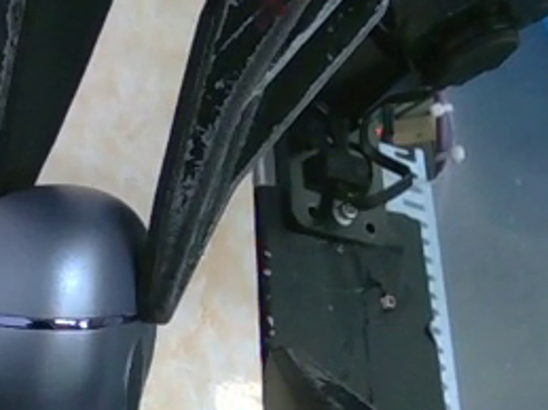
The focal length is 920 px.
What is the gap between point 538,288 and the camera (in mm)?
607

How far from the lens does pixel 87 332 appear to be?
12.5 centimetres

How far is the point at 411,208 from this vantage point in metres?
0.557

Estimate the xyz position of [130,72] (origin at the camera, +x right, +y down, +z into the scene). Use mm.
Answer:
(-73, -66, 460)

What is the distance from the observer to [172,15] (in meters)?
0.495

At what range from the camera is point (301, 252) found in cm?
48.7

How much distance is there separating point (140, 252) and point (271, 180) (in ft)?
1.157

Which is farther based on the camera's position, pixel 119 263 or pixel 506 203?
pixel 506 203

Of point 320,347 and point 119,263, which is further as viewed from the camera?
point 320,347

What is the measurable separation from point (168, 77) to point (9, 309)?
0.365 m

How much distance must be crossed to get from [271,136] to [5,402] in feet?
0.231

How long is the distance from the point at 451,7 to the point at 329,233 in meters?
0.129

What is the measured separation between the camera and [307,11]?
0.143m

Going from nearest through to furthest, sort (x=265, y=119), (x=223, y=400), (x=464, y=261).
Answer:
(x=265, y=119)
(x=223, y=400)
(x=464, y=261)

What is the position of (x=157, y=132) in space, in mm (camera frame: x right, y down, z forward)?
(-59, -36, 458)

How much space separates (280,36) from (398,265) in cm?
40.7

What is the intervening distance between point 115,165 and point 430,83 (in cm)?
16.0

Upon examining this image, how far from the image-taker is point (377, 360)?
1.608 feet

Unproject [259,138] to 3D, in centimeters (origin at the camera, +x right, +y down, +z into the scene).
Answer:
(-0.3, -1.2, 16.5)

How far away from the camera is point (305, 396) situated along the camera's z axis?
120 millimetres

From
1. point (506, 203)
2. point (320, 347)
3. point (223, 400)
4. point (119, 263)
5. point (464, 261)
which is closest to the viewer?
point (119, 263)

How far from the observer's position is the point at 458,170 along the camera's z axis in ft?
1.971

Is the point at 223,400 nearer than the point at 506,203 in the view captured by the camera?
Yes
